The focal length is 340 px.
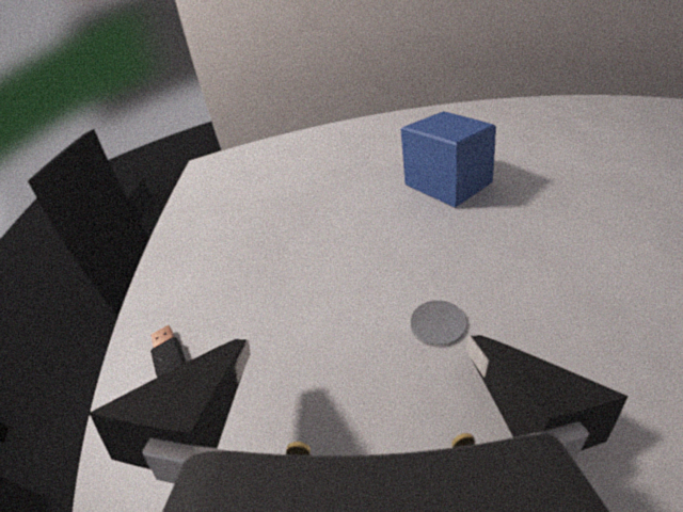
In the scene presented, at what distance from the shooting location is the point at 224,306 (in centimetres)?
17.8

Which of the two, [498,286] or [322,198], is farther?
[322,198]

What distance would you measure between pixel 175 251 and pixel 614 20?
0.955 meters

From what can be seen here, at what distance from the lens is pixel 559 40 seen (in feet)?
1.675

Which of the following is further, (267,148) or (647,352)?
(267,148)

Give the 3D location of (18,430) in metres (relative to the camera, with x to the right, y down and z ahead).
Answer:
(-1.577, 0.852, 0.975)

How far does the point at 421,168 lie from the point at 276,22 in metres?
0.424

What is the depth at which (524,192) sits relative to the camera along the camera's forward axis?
0.213 m

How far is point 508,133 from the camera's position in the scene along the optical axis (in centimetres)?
29.2

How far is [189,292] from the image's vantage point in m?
0.191

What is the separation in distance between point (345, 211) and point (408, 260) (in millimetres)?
65

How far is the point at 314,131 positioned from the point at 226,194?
5.39 inches

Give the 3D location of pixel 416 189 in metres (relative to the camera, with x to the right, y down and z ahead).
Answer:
(0.053, -0.047, 0.232)

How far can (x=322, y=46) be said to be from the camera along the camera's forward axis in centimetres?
49.2

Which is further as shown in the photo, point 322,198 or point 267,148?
point 267,148

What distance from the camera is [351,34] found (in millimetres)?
485

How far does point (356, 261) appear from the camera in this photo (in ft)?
0.616
